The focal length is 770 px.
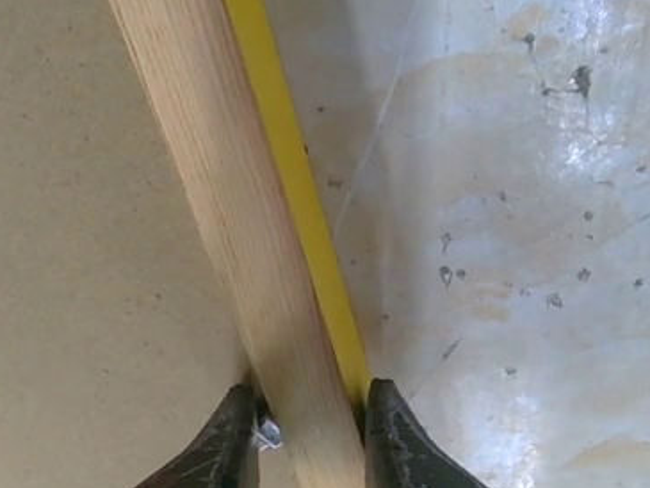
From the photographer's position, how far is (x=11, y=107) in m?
0.130

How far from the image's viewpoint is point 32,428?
0.168 meters

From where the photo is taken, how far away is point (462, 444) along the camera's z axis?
16.5 centimetres

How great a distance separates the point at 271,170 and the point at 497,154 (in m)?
0.037

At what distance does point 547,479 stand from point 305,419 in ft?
0.196

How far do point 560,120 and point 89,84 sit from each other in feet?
0.249

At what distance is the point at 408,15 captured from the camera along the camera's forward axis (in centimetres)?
11.8

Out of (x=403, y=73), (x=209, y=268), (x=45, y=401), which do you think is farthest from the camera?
(x=45, y=401)

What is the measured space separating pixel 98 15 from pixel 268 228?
4.2cm

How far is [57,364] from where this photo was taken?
158 millimetres

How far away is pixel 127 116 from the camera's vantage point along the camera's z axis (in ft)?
0.422

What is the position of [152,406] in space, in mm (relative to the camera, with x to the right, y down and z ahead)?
(-36, 35, 162)

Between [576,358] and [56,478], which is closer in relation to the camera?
[576,358]

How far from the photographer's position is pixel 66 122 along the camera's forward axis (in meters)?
0.130

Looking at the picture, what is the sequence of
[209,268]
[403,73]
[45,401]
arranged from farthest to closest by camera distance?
[45,401] → [209,268] → [403,73]

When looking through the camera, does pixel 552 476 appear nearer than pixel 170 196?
No

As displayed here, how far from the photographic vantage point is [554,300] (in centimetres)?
14.3

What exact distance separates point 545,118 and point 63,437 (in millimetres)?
121

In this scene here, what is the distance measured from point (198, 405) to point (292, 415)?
23 mm

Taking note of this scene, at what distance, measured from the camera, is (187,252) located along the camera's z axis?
14.1 centimetres

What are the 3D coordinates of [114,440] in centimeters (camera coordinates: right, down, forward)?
(-4.6, 4.3, 16.7)

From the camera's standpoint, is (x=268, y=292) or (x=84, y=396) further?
(x=84, y=396)

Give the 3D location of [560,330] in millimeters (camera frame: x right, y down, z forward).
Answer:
(45, 17, 146)
